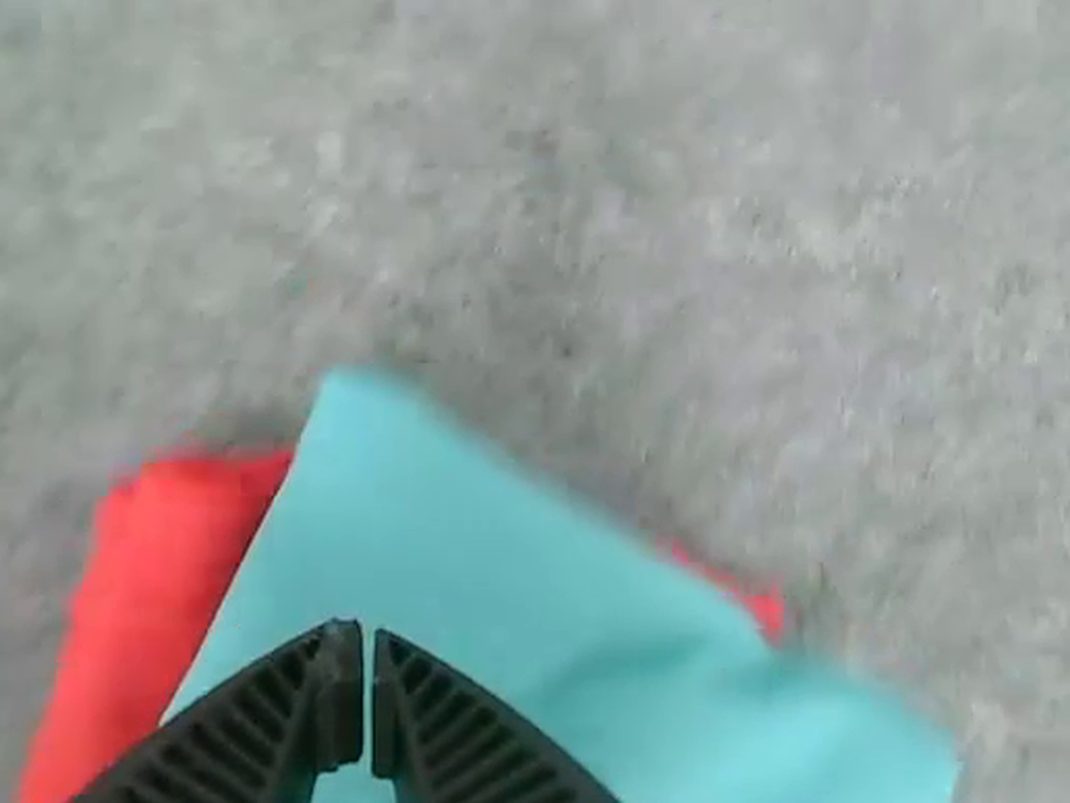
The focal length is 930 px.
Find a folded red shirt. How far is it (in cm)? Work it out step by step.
Location: (139, 623)
Opposite edges: (72, 613), (185, 670)
Apparent size = sqrt((185 - 72)^2 + (670 - 613)^2) = 127 px
Actual size ≈ 2.3 cm
Distance from the camera = focal length * actual size / apparent size = 930 * 2.3 / 127 = 16.8 cm
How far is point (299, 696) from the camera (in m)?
0.115
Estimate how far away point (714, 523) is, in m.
0.238
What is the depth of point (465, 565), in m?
0.186
